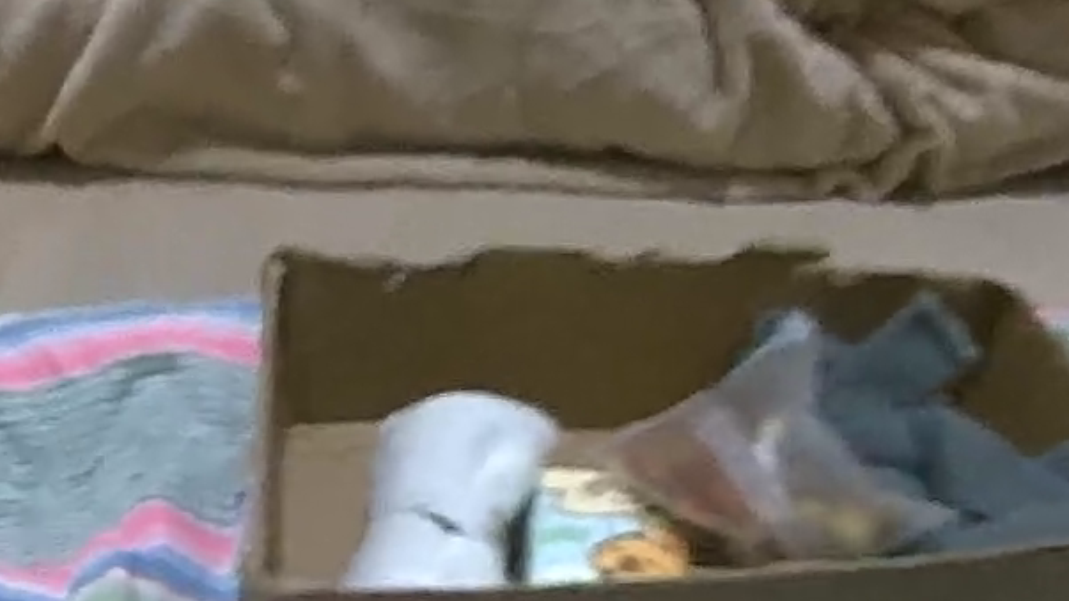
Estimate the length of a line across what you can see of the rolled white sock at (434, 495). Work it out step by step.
Real size ~ 4.5 cm
Opposite edges: (370, 479), (530, 519)
Apparent size = sqrt((530 - 370)**2 + (519 - 479)**2) = 165 px
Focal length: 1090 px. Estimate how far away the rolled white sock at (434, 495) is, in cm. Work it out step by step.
Depth = focal length * real size / apparent size = 1090 * 4.5 / 165 = 29.7 cm
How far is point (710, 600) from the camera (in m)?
0.25
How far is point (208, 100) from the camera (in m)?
0.49
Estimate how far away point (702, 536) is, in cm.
30.0
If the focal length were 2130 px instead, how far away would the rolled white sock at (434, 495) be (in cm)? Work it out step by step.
Depth = focal length * real size / apparent size = 2130 * 4.5 / 165 = 58.1 cm
